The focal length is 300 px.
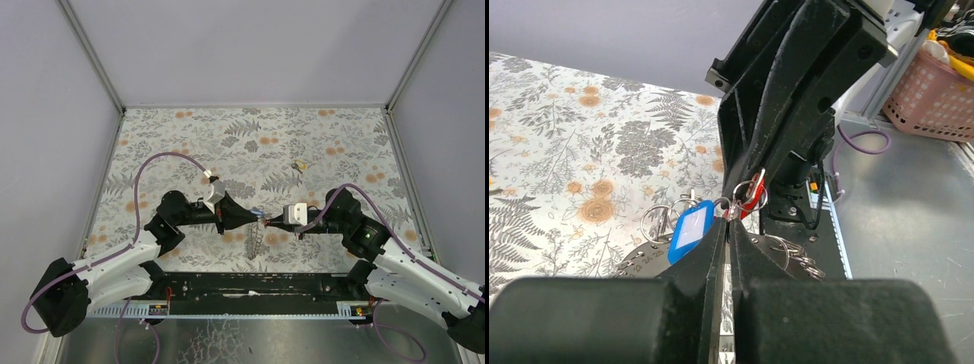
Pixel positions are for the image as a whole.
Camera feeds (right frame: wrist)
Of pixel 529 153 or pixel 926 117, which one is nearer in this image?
pixel 529 153

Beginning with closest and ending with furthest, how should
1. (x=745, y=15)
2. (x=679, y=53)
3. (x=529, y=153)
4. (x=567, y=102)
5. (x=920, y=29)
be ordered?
(x=920, y=29) → (x=529, y=153) → (x=567, y=102) → (x=745, y=15) → (x=679, y=53)

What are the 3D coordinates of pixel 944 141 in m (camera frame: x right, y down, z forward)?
(0.559, -0.118, 0.770)

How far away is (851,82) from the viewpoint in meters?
0.160

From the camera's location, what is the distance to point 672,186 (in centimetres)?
47.2

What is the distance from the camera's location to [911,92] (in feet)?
2.280

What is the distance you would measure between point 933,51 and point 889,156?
0.241 meters

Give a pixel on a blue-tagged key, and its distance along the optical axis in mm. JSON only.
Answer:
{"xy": [689, 232], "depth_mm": 141}

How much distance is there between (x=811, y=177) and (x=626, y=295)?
547 millimetres

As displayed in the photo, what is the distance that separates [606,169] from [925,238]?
548 millimetres

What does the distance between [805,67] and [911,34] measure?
15.08 inches

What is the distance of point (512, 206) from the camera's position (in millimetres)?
389

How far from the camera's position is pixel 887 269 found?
441 mm

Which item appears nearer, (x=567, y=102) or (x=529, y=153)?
(x=529, y=153)

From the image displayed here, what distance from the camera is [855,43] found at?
0.481 feet

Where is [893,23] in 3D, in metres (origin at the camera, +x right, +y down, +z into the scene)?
(0.223, -0.227, 0.406)

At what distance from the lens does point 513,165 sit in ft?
1.431

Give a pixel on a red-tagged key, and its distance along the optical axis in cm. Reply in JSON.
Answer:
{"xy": [753, 197], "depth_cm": 16.3}

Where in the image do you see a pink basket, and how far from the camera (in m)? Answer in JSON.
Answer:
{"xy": [932, 94], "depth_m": 0.664}

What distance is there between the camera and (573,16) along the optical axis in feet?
2.094
